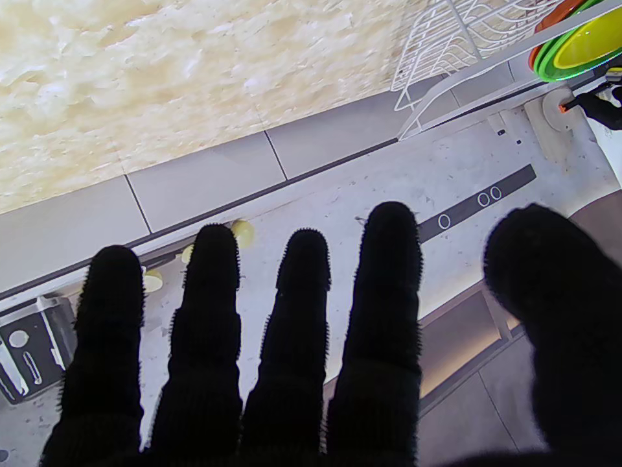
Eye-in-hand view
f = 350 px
Operator: How far away from the viewer does the point at [127, 233] sit?
Robot: It's about 46.0 cm away.
Operator: How far does the point at [446, 182] sit from the point at [172, 282]?
Robot: My estimate is 58.2 cm.
Operator: Find the depth of the point at [574, 209].
Robot: Roughly 94.5 cm.
Operator: Which is closer to where the photo was taken from, the point at [446, 182] or the point at [39, 413]?
Robot: I'd say the point at [39, 413].
Operator: What distance is the point at [172, 282] from the camera at?
Robot: About 48.5 cm.
Operator: What's the depth to the point at [548, 157]?
Robot: I'd estimate 93.1 cm.
Operator: What's the distance from my viewpoint to the point at [499, 446]?
Robot: It's roughly 74.0 cm from the lens.
